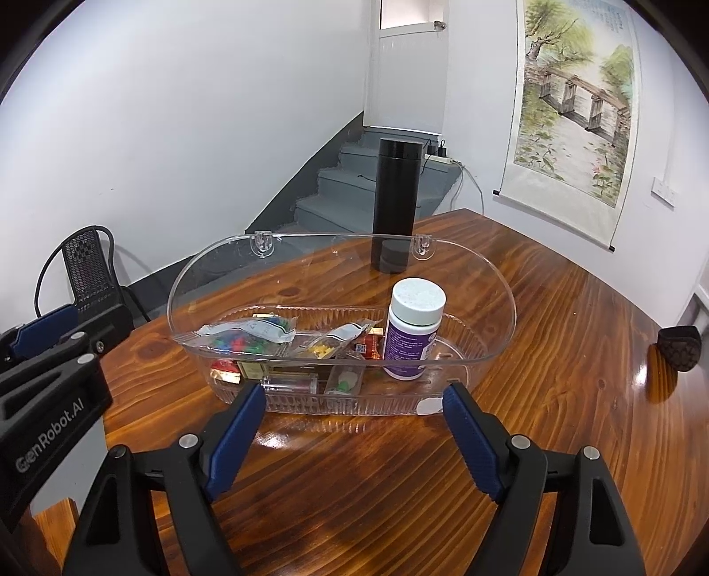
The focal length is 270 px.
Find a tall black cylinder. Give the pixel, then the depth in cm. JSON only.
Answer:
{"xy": [395, 208], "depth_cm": 37.6}

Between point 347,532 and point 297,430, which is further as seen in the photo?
point 297,430

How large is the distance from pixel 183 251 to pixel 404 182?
62.08 inches

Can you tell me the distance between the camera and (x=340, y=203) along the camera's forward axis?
185.1cm

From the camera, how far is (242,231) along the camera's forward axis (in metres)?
1.687

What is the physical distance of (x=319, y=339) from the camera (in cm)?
23.3

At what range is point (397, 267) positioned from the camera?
27.6 cm

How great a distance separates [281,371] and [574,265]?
2.446 ft

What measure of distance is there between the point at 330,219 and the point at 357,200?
0.808 ft

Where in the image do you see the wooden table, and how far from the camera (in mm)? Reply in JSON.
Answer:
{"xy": [554, 421], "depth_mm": 229}

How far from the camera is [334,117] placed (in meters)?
1.670

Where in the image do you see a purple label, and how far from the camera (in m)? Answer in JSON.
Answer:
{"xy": [403, 347], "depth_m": 0.245}

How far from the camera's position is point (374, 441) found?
0.227 meters

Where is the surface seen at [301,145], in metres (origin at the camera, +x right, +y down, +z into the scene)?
(-0.365, -1.156, 1.640)

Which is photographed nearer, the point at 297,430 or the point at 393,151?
the point at 297,430

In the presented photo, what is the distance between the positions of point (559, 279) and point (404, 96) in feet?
5.955

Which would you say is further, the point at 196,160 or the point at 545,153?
the point at 196,160

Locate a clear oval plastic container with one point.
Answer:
(496, 306)

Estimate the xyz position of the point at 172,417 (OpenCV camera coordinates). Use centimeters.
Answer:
(-18.9, 11.2, 22.4)

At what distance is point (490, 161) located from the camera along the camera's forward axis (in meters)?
1.296

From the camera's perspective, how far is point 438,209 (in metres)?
1.546
